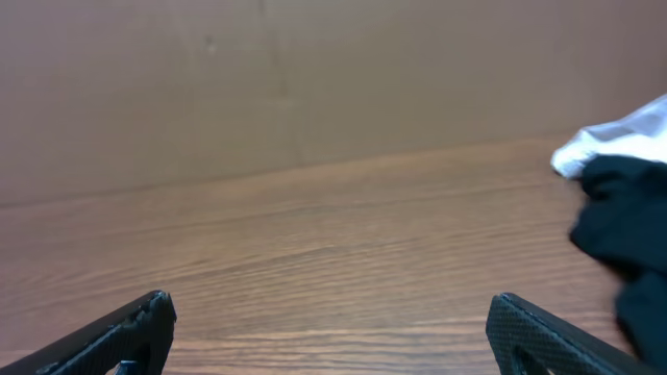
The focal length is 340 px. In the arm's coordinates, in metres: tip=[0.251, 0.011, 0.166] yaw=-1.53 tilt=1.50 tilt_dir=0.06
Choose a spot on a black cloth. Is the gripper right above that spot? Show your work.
Black cloth: at (619, 230)
Going straight down, the gripper lands: below the image
Offset right in the image: about 0.246 m
Offset up in the image: about 0.193 m
Image right, in the arm's axes = (cos(yaw), sin(yaw)) = (cos(-1.53), sin(-1.53)) = (0.041, -0.999)
Image up, in the arm's axes = (-sin(yaw), cos(yaw)) = (0.999, 0.041)
Move = offset right * image right + offset up * image up = 0.246 * (0.041, -0.999) + 0.193 * (0.999, 0.041) = (0.203, -0.238) m
Goal = tip + move = (0.251, 0.011) + (0.203, -0.238) = (0.454, -0.227) m
Length of the move = sqrt(0.203^2 + (-0.238)^2) = 0.313 m
Lined up (within 0.02 m)? 0.313 >= 0.02, so no
